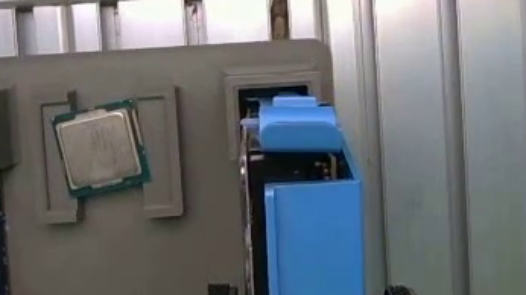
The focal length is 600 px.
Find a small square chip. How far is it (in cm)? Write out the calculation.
Pixel: (101, 145)
Opposite edges: (92, 108), (110, 190)
Size in the image = √((110 − 92)² + (190 − 108)²) = 84 px
Real size ≈ 3.7 cm
Distance from the camera = focal length × real size ÷ size in the image = 600 × 3.7 ÷ 84 = 26.4 cm
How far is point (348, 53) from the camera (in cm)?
28.5
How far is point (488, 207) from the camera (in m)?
0.289
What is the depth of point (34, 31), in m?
0.282
